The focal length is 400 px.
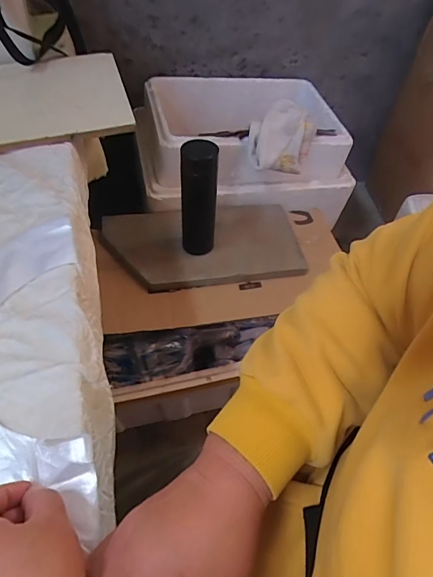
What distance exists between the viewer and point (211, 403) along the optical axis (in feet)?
2.914

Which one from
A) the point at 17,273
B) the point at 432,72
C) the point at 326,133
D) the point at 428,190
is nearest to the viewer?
the point at 17,273

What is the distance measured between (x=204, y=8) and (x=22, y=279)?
0.728 metres

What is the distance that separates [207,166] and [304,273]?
0.896 ft

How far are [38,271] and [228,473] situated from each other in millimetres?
294

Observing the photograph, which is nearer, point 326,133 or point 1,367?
point 1,367

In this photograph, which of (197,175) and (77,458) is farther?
(197,175)

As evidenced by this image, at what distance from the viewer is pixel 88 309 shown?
43.4 cm

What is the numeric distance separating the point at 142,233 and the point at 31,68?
0.326 meters

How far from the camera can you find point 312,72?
3.182ft

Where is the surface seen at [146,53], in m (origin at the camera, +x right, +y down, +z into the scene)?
(-0.152, -0.512, 0.862)

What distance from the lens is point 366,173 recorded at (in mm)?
1228

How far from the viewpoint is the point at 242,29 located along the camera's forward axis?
859mm

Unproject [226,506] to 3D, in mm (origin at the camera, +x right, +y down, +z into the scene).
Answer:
(7, 139, 251)

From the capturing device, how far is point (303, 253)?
790mm

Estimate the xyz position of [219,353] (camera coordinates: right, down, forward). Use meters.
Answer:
(0.007, 0.139, 0.847)

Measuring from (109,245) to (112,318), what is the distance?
176mm

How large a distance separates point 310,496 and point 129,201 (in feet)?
2.136

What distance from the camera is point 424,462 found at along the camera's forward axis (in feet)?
0.546

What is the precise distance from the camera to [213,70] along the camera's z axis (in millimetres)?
904

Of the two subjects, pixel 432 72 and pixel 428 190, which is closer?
pixel 432 72

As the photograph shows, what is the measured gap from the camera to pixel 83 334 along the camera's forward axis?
393mm

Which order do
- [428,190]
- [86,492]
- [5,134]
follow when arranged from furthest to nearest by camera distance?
[428,190] > [5,134] > [86,492]
